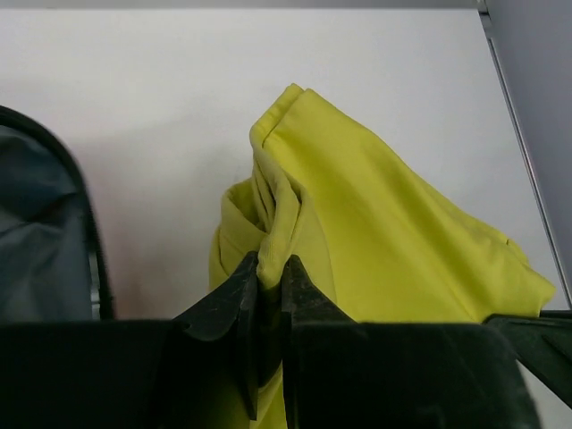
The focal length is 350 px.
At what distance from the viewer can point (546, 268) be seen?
1.710ft

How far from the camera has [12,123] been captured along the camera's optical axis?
0.678ft

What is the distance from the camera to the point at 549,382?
227mm

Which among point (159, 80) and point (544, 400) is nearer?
point (159, 80)

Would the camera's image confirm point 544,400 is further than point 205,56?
Yes

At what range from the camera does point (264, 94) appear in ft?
1.28

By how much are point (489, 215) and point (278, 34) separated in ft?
1.22

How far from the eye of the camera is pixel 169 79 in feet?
1.15

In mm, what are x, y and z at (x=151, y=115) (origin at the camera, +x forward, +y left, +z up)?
(340, 134, 102)

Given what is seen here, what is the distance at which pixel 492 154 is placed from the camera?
0.51 metres

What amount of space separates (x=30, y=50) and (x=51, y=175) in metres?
0.17

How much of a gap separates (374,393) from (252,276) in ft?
0.28

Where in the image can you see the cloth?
(374, 214)

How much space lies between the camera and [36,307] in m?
0.24

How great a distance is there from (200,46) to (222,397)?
38.4 centimetres

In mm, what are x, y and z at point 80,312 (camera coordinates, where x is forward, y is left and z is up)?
(225, 135, -60)

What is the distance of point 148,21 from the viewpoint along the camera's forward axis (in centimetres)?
35.3

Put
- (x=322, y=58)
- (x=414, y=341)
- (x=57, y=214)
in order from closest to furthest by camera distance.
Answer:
(x=414, y=341) < (x=57, y=214) < (x=322, y=58)
